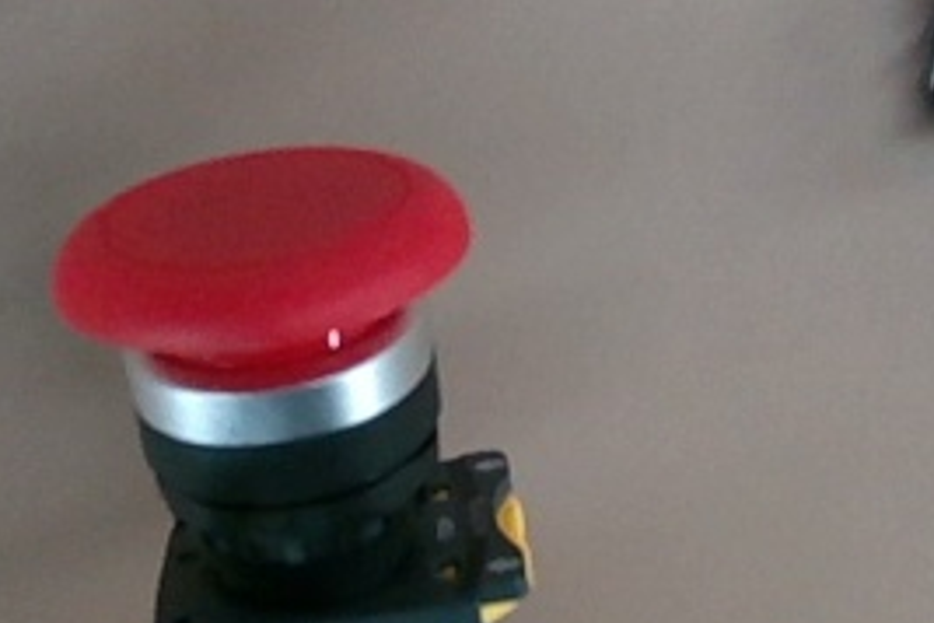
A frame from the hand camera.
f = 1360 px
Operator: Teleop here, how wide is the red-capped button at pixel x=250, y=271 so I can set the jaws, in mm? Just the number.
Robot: 36
